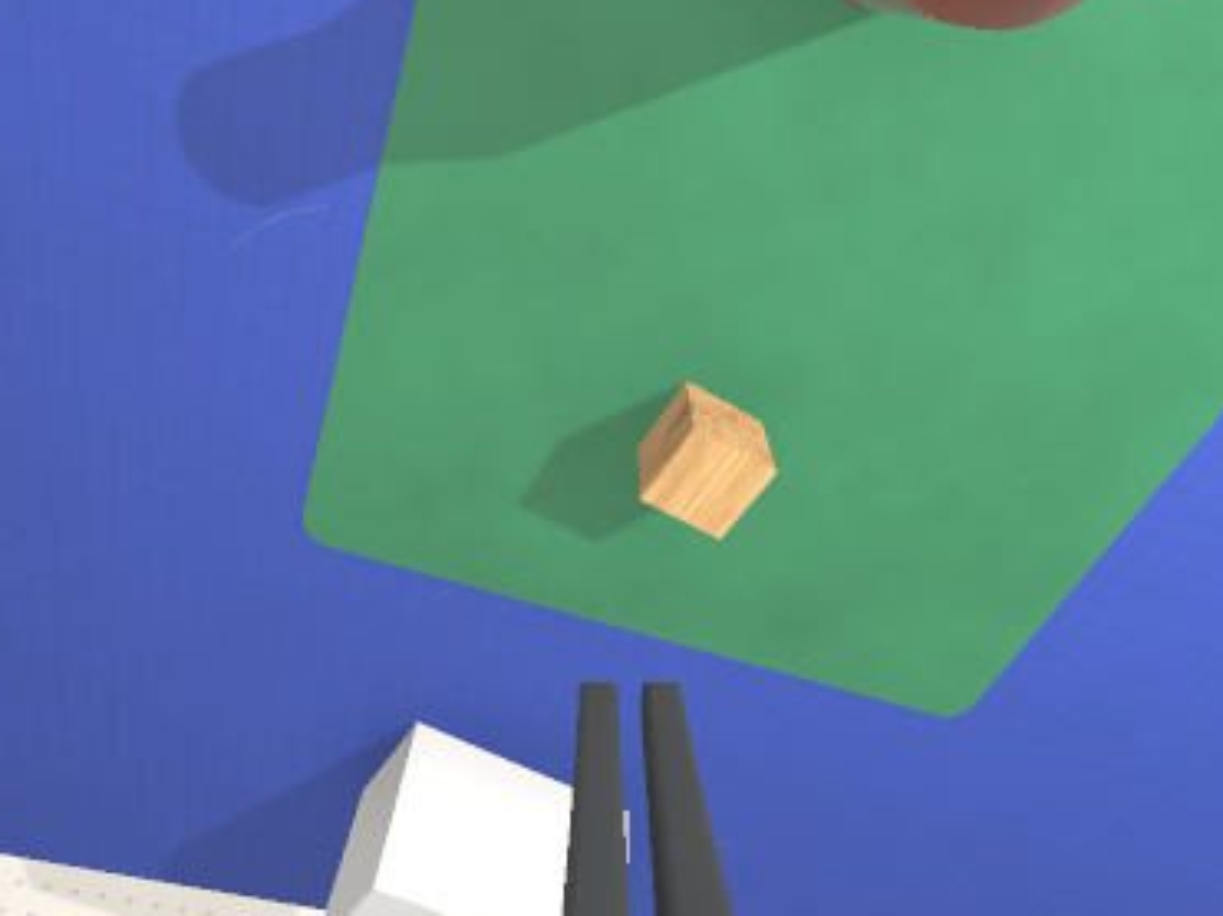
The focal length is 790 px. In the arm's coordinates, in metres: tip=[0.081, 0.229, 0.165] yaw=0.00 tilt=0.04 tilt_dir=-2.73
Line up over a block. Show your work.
Block: pixel (703, 462)
Going straight down, the gripper lands at: (624, 355)
Error right in the image ~ 0.026 m
Error up in the image ~ -0.021 m
Image right, in the arm's axes = (cos(yaw), sin(yaw)) = (cos(0.00), sin(0.00)) = (1.000, 0.000)
Image up, in the arm's axes = (-sin(yaw), cos(yaw)) = (0.000, 1.000)
Move = error right * image right + error up * image up = 0.026 * (1.000, 0.000) + (-0.021) * (0.000, 1.000) = (0.026, -0.021) m
Goal = tip + move = (0.081, 0.229) + (0.026, -0.021) = (0.107, 0.208) m
Distance to move = sqrt(0.026**2 + (-0.021)**2) = 0.033 m
Lined up before moving (within 0.02 m)? 0.033 >= 0.02, so no
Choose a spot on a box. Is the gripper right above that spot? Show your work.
Box: pixel (453, 874)
Going straight down, the gripper lands at: (624, 355)
Error right in the image ~ -0.057 m
Error up in the image ~ -0.196 m
Image right, in the arm's axes = (cos(yaw), sin(yaw)) = (cos(0.00), sin(0.00)) = (1.000, 0.000)
Image up, in the arm's axes = (-sin(yaw), cos(yaw)) = (0.000, 1.000)
Move = error right * image right + error up * image up = -0.057 * (1.000, 0.000) + (-0.196) * (0.000, 1.000) = (-0.057, -0.196) m
Goal = tip + move = (0.081, 0.229) + (-0.057, -0.196) = (0.024, 0.033) m
Distance to move = sqrt((-0.057)**2 + (-0.196)**2) = 0.204 m
Lined up (within 0.02 m)? 0.204 >= 0.02, so no
